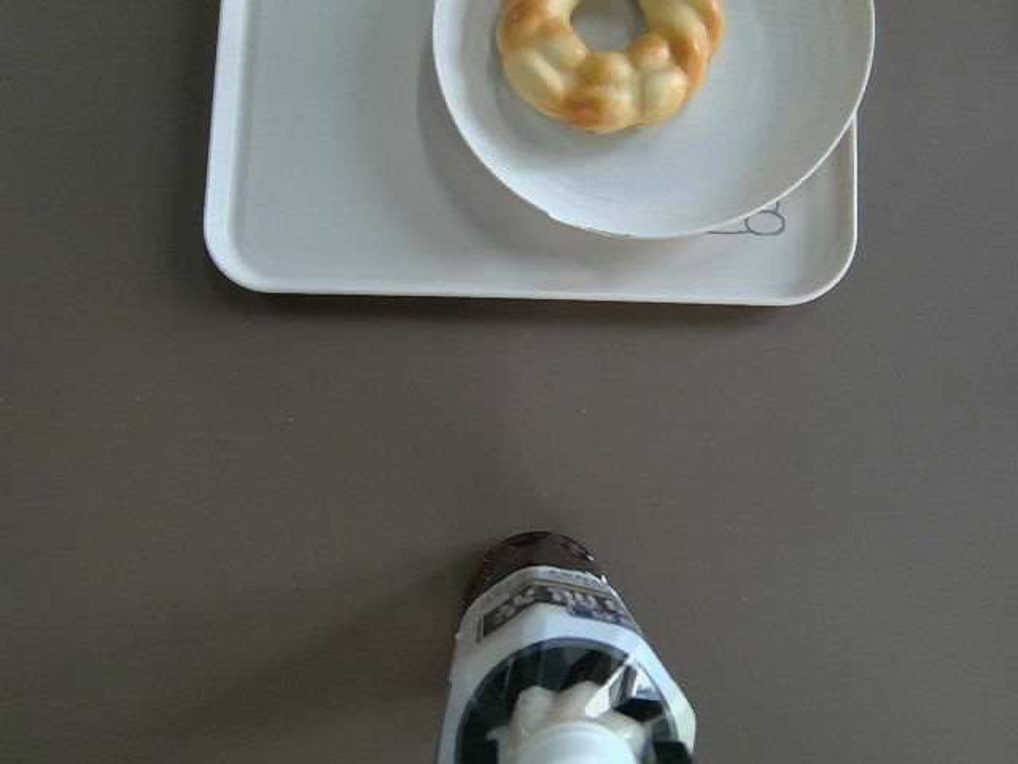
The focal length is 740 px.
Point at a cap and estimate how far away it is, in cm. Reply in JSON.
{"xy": [567, 740], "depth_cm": 15.2}
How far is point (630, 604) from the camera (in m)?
0.34
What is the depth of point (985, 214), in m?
0.35
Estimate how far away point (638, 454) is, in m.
0.35
